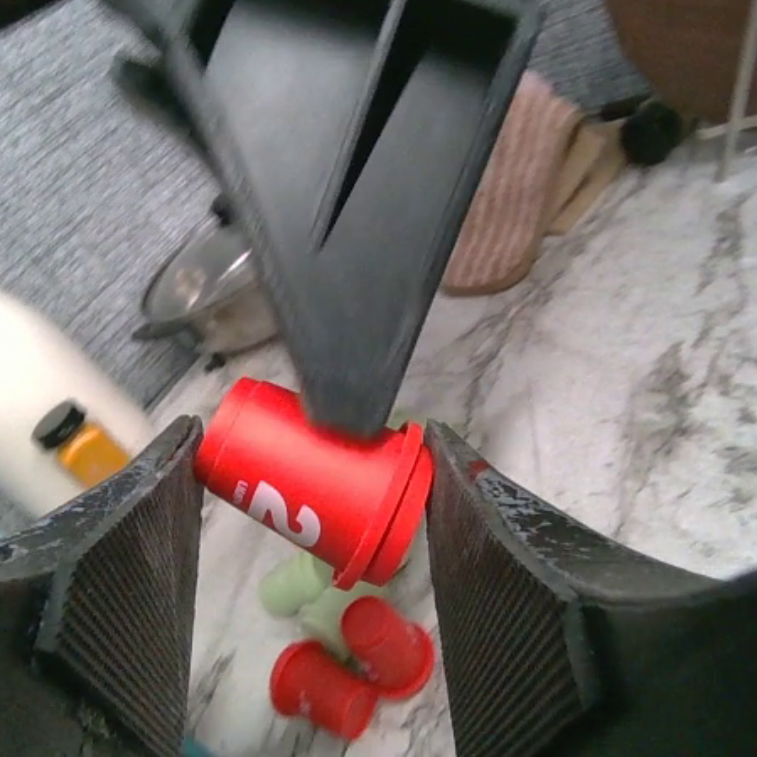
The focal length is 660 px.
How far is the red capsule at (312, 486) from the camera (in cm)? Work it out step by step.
True span ~ 4.4 cm
Edge pixels: (197, 455), (421, 517)
Apparent span = sqrt((421 - 197)**2 + (517 - 455)**2) = 232 px
Distance from the camera = focal length * true span / apparent span = 660 * 4.4 / 232 = 12.5 cm
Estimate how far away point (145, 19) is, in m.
0.12
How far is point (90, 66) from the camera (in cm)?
71.0
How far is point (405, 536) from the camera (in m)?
0.12
